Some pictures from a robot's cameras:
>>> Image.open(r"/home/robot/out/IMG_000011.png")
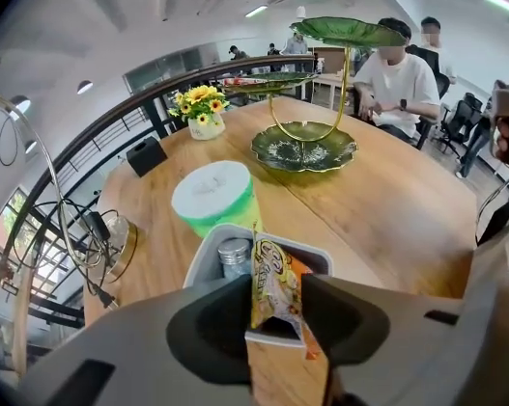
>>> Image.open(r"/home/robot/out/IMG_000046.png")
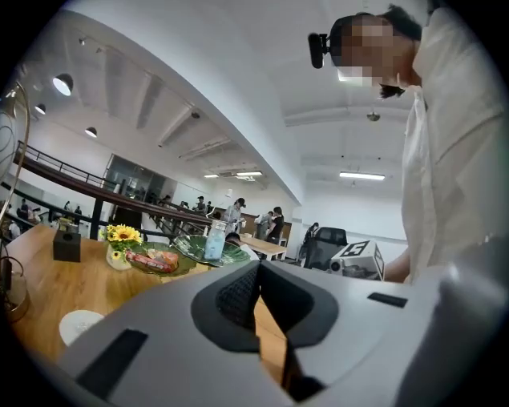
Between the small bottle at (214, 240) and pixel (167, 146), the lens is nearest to the small bottle at (214, 240).
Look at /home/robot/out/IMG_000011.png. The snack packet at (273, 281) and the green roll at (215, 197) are 9.9 centimeters apart.
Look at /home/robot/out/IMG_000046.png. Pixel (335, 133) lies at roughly 229.0 centimeters from the camera.
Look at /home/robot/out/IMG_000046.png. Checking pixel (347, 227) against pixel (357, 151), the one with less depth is pixel (357, 151).
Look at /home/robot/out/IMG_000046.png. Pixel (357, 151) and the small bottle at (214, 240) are 385.7 centimeters apart.
